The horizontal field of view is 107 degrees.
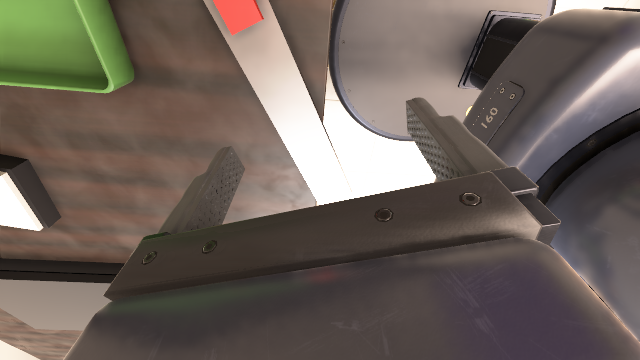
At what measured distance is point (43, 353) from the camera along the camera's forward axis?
0.62m

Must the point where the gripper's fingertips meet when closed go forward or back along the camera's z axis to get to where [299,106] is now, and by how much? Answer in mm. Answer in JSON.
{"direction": "forward", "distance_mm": 50}

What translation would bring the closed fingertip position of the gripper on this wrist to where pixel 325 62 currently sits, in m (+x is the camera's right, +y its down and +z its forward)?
(0.006, -0.066, 0.036)

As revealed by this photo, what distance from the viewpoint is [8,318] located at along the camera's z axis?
49.0cm

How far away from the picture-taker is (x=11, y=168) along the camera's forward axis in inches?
9.23

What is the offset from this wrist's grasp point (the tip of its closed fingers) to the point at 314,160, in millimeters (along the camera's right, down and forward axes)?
(-4, 8, 84)

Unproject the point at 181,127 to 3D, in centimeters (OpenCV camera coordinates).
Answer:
(-13.0, -4.9, 22.5)

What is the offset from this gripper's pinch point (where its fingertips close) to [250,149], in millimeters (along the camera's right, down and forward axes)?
(-68, -4, 85)

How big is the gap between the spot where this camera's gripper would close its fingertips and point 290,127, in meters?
0.07

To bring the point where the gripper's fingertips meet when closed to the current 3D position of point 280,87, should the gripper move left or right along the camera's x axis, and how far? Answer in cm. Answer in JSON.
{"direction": "left", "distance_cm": 3.0}

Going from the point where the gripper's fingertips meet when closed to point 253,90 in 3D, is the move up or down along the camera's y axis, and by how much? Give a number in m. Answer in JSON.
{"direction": "up", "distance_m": 0.049}

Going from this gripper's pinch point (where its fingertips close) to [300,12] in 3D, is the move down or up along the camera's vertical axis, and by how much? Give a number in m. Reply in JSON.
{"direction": "up", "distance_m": 0.091}

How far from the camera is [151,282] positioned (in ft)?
0.21

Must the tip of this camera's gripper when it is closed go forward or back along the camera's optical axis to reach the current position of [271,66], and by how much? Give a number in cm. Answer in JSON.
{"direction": "forward", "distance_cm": 3.0}

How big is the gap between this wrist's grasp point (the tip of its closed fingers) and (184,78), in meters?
0.13

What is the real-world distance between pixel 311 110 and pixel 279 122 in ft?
0.10

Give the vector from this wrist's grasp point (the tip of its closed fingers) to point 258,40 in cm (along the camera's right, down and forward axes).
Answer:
(-4.3, -7.4, 1.9)

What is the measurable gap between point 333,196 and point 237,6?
0.18 m

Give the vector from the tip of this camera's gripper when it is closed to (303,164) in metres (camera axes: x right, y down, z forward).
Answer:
(-0.015, 0.011, 0.087)
